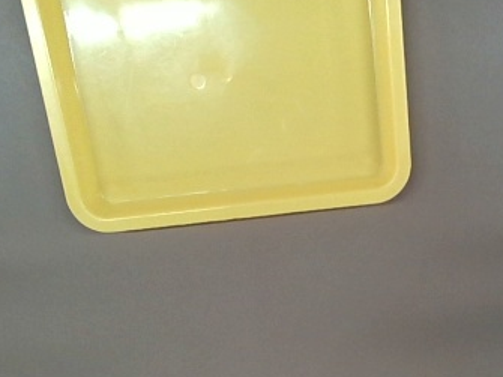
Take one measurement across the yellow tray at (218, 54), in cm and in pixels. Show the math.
True span ≈ 33.6 cm
Edge pixels: (41, 85), (401, 48)
Span in pixels = √((401 − 41)² + (85 − 48)²) = 362 px
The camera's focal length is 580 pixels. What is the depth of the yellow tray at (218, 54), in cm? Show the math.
Depth = focal length × true span ÷ span in pixels = 580 × 33.6 ÷ 362 = 53.8 cm
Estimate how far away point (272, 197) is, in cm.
58.6
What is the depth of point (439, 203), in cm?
60.1
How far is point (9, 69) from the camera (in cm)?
54.8
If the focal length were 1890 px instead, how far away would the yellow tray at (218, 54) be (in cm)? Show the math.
Depth = focal length × true span ÷ span in pixels = 1890 × 33.6 ÷ 362 = 175.4 cm
